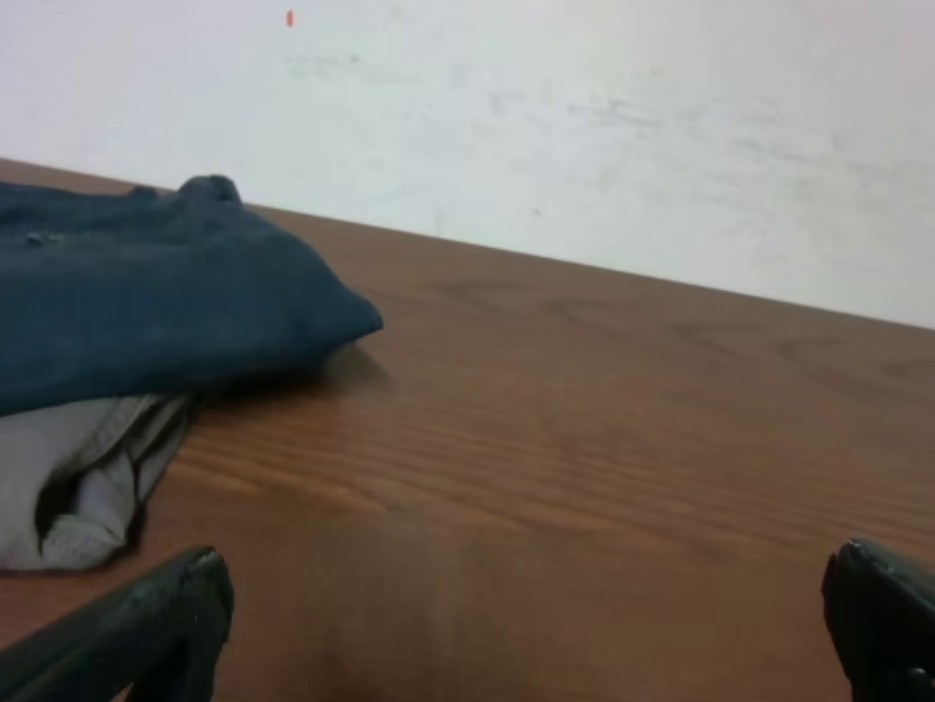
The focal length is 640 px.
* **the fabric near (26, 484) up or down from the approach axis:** down
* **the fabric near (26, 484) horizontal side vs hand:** left
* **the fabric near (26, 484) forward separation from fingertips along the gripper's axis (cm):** 11.6
